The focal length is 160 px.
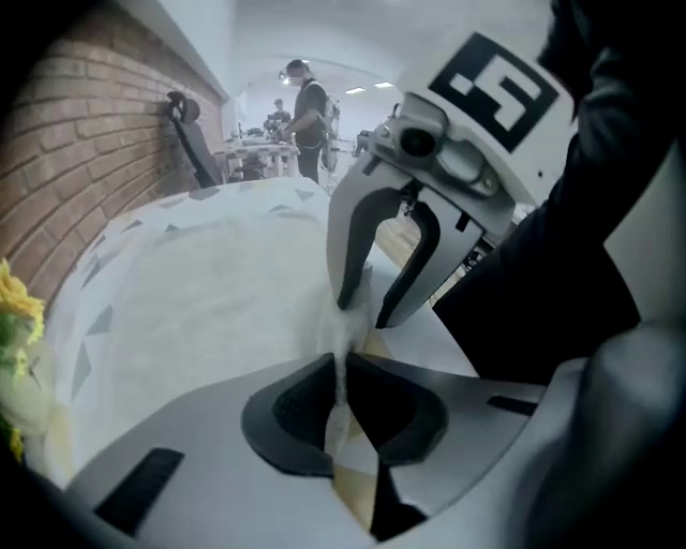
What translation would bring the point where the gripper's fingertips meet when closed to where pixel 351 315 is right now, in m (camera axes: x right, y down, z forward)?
(0.002, -0.022, 0.014)

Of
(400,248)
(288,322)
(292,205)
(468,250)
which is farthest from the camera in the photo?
(400,248)

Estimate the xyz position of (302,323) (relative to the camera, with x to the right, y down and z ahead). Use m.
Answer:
(-0.030, 0.040, 0.130)

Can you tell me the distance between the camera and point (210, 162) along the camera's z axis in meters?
0.660

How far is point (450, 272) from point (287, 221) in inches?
8.82

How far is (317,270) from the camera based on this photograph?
17.4 cm

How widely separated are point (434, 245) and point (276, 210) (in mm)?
250

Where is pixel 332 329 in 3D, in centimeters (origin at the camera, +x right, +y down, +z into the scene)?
(-0.4, 4.1, 11.7)

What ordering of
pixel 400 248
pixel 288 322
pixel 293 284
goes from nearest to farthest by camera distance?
1. pixel 288 322
2. pixel 293 284
3. pixel 400 248

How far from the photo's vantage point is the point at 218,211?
24.0 cm

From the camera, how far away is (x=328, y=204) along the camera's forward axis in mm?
304

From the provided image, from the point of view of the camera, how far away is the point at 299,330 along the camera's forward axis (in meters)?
0.125

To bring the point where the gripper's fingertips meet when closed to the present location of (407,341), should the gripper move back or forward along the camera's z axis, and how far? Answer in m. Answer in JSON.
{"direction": "forward", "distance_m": 0.021}

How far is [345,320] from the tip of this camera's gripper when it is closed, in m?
0.022

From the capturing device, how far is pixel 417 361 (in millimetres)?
118

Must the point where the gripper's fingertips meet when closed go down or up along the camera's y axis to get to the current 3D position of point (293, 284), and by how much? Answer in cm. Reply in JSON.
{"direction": "up", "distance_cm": 4.4}

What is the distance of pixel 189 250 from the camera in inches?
6.57

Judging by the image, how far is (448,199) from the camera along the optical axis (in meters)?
0.099

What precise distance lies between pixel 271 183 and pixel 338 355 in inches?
16.52

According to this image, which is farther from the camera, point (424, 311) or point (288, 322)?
point (424, 311)

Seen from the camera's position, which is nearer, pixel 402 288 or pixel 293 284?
pixel 402 288

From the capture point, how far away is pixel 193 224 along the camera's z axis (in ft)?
0.677

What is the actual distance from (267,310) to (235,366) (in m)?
0.052

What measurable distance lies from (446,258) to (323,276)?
116 millimetres

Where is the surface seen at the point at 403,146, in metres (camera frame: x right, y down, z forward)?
(0.043, -0.085, 0.086)

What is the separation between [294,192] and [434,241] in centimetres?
32.0
